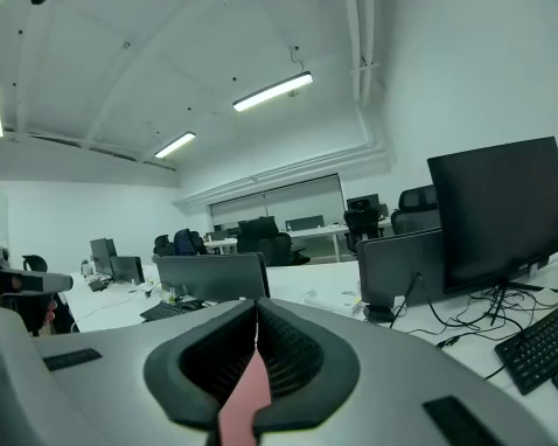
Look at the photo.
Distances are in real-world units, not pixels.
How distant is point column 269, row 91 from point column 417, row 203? about 2.17 meters
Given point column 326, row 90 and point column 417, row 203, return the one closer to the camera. point column 417, row 203
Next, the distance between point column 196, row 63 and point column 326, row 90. about 2.30 meters
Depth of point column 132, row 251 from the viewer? about 3.30 meters
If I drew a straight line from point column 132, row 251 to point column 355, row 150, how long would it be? about 5.11 meters
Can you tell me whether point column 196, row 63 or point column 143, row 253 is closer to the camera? point column 196, row 63
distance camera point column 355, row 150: about 2.80 meters
